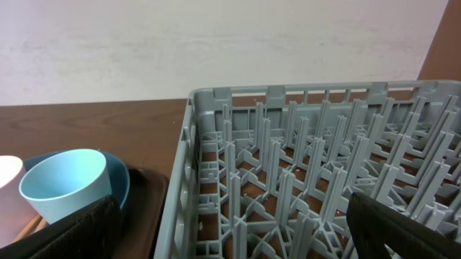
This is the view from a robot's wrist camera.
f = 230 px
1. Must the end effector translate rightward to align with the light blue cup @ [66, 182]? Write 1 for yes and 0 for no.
0
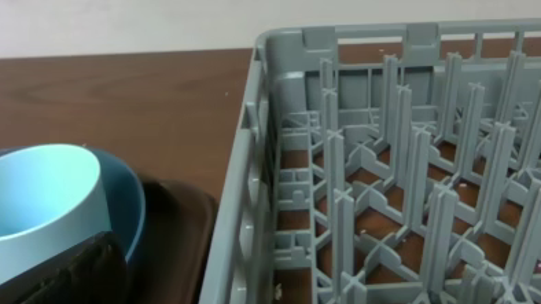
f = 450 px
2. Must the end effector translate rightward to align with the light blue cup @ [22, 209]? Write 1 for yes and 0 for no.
0
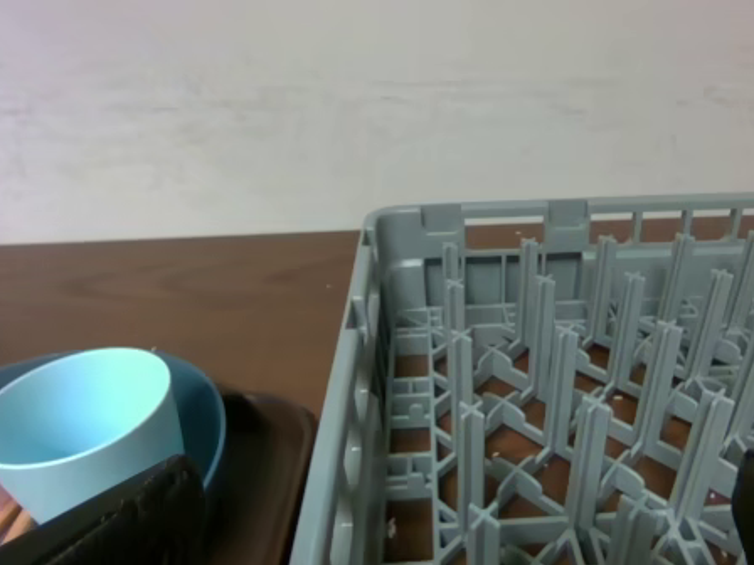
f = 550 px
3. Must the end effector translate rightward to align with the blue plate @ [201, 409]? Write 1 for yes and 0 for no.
0
